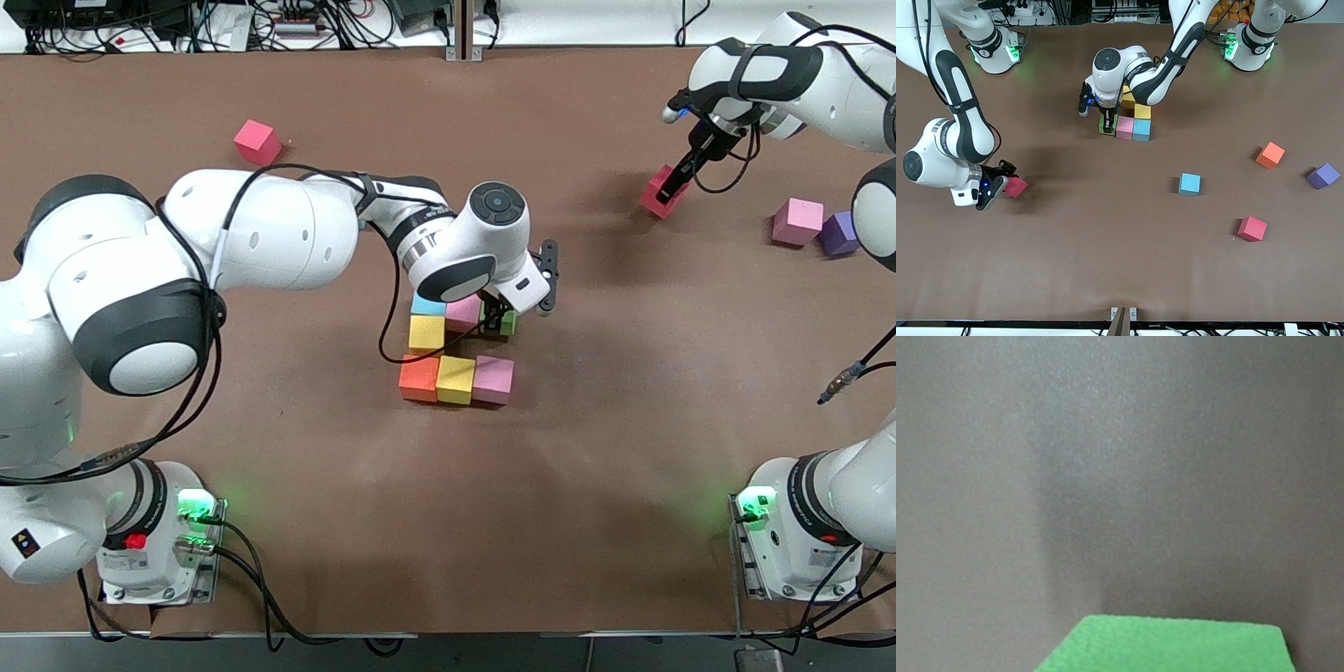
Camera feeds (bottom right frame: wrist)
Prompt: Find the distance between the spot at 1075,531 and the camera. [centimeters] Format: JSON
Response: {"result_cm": 19.1}

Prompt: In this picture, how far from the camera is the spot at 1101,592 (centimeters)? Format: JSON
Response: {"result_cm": 18.9}

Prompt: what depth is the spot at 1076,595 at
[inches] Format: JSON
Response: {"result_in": 7.5}

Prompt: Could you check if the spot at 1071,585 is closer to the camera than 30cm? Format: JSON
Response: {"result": true}

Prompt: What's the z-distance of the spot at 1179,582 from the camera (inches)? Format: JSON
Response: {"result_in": 7.2}

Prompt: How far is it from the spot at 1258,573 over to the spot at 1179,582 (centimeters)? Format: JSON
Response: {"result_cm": 2.7}

